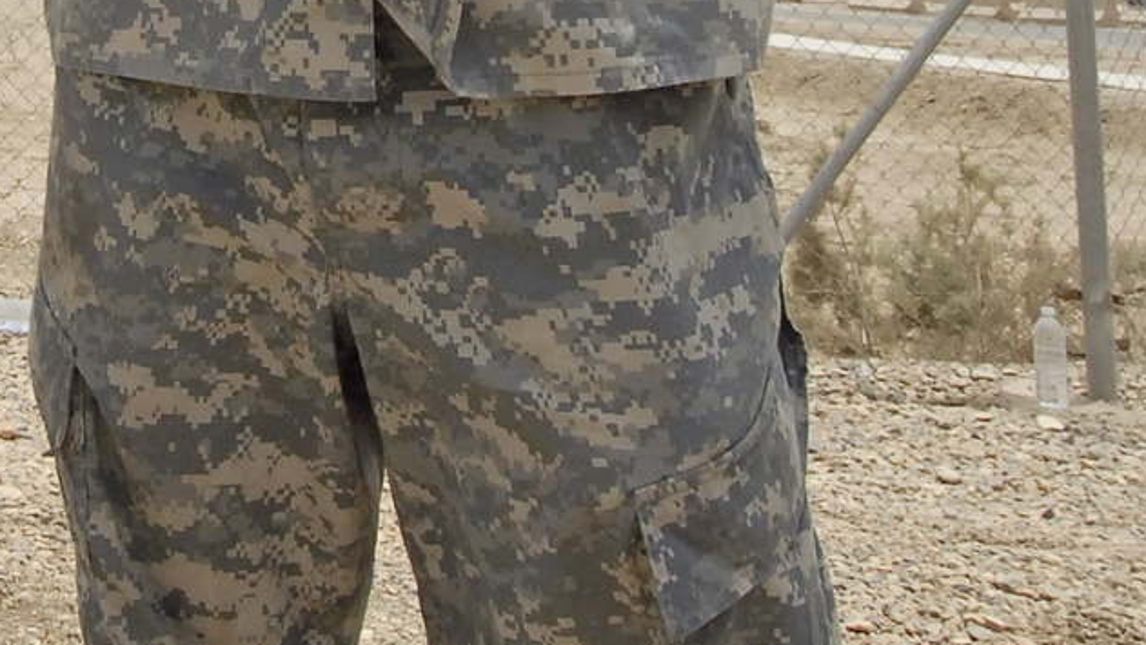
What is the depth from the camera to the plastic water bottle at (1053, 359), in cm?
565.2
